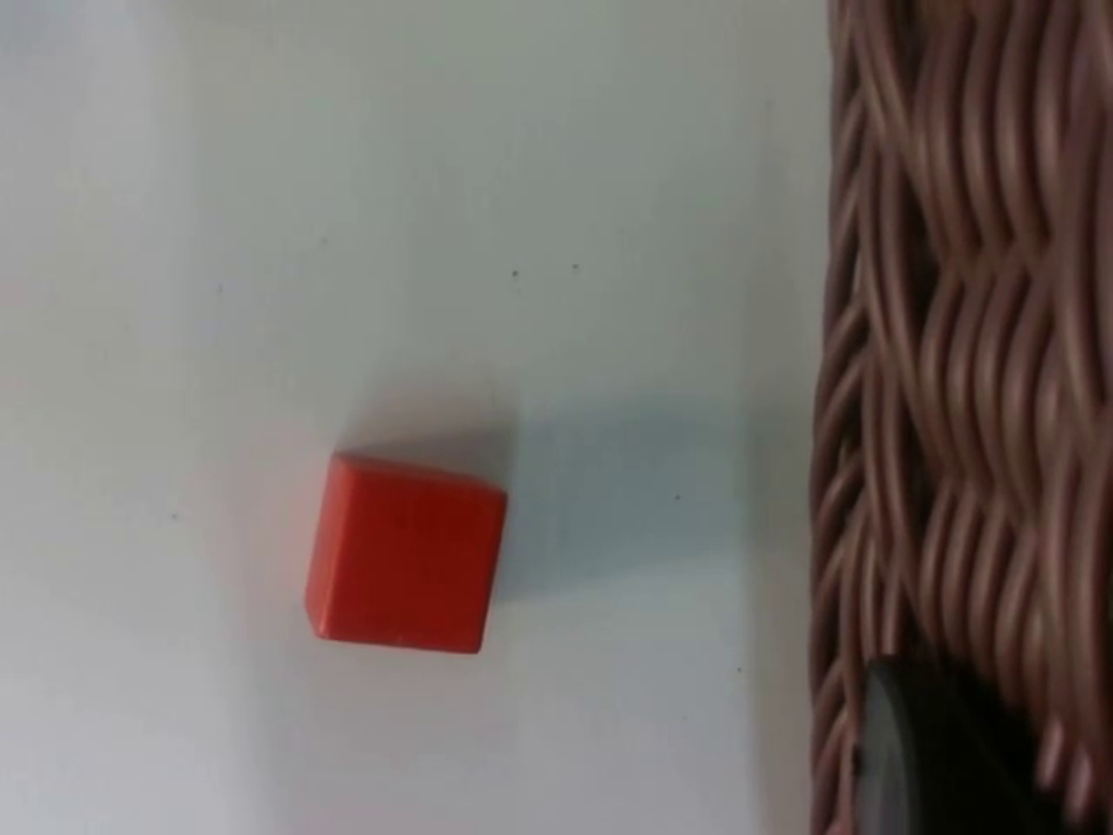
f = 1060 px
**Provide the 3D position vector of the wicker weave in the camera's frame, axes x right, y down, z forward, in cm.**
(5.2, -1.1, 13.6)

